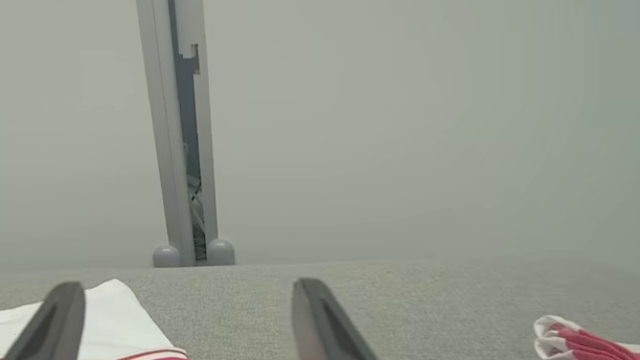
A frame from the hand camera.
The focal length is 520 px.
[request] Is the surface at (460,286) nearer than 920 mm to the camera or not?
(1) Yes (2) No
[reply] 1
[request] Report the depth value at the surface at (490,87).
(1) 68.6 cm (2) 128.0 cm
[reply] 1
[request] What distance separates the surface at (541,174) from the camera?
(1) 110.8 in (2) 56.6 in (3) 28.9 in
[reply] 3
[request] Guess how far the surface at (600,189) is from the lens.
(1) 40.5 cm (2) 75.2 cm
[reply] 2
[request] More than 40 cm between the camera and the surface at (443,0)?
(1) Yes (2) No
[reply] 1
